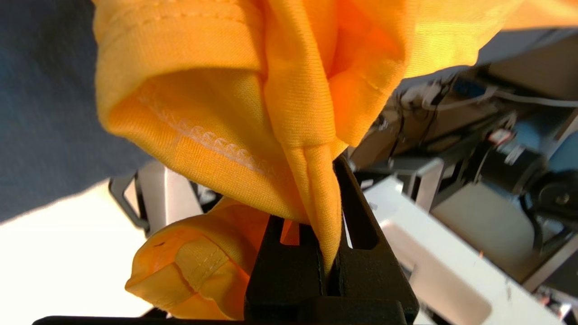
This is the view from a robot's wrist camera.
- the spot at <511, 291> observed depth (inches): 11.6
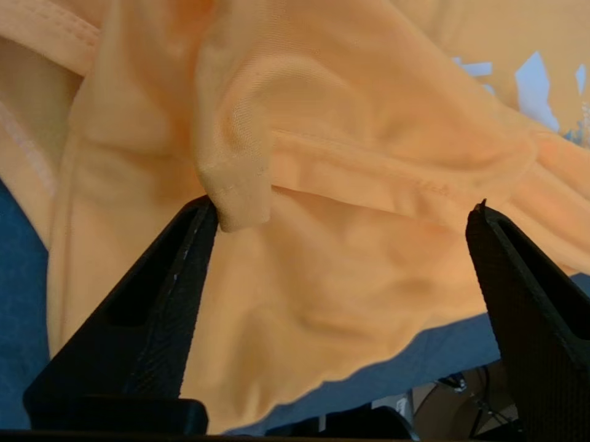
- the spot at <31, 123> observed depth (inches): 4.6
